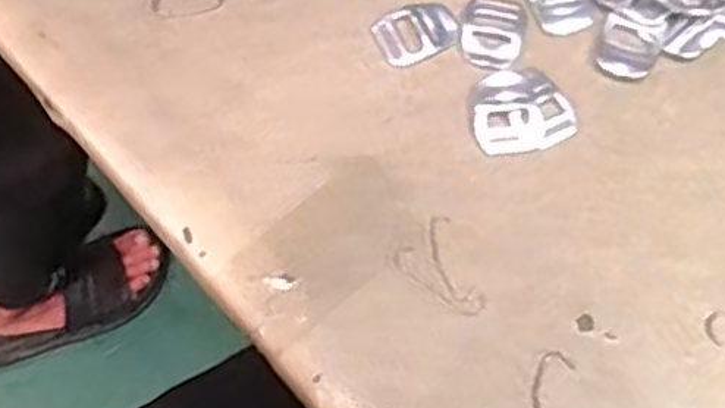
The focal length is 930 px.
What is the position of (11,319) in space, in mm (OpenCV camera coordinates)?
(-439, 144, 1144)

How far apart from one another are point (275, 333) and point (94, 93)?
0.467ft

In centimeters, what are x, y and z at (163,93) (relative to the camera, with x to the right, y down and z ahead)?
(-9.3, -5.2, 42.7)

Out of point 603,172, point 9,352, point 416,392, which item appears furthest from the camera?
point 9,352

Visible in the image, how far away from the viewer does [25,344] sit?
3.845 ft

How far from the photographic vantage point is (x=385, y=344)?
39.1 cm

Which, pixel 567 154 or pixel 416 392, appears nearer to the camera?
pixel 416 392

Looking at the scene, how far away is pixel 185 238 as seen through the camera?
403mm

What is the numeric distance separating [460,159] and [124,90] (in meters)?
0.159

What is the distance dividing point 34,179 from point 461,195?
553mm

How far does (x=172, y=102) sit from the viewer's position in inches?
16.78

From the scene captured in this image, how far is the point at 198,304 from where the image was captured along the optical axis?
120.6cm

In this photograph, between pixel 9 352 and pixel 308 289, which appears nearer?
pixel 308 289

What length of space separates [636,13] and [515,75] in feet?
0.224

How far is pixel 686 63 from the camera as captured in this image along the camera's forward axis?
44.6 centimetres

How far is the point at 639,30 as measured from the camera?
448 mm

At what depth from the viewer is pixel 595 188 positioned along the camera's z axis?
0.421 metres

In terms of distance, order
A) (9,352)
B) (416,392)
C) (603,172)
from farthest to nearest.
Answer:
(9,352)
(603,172)
(416,392)

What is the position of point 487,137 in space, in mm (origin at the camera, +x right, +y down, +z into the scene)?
(57, -31, 427)

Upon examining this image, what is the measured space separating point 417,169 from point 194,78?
0.114 m

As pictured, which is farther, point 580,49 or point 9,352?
point 9,352

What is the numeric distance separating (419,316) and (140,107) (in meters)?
0.159

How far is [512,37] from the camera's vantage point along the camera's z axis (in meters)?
0.445
